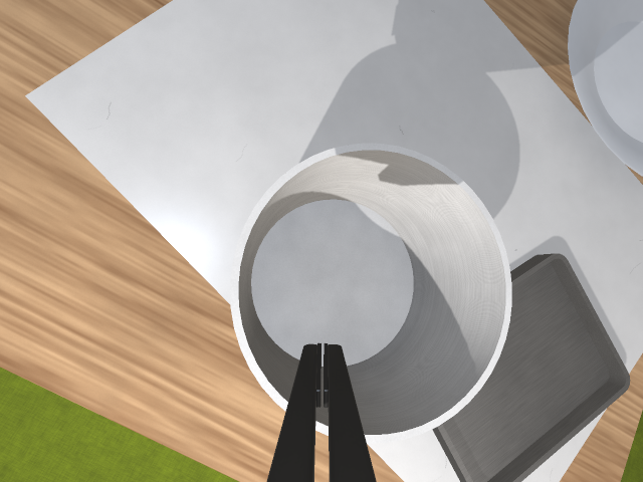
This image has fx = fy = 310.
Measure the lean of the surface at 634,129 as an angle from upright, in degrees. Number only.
90
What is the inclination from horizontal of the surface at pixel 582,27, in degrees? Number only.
20
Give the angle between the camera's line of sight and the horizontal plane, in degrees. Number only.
78
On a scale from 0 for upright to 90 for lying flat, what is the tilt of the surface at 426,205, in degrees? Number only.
1
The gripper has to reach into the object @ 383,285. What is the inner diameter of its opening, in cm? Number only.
13.2
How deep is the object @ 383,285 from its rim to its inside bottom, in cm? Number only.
9.5
